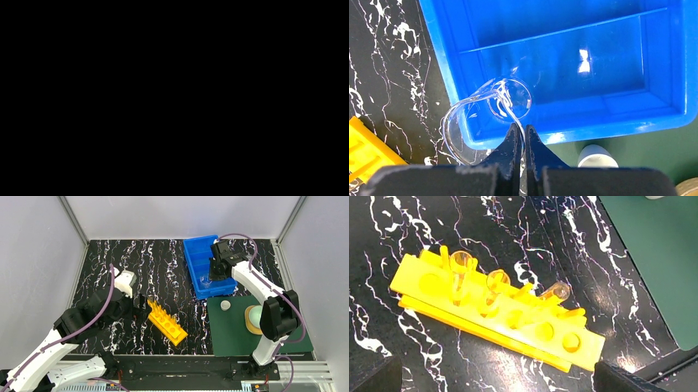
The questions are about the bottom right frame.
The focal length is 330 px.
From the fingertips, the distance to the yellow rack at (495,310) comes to 7.4 inches.
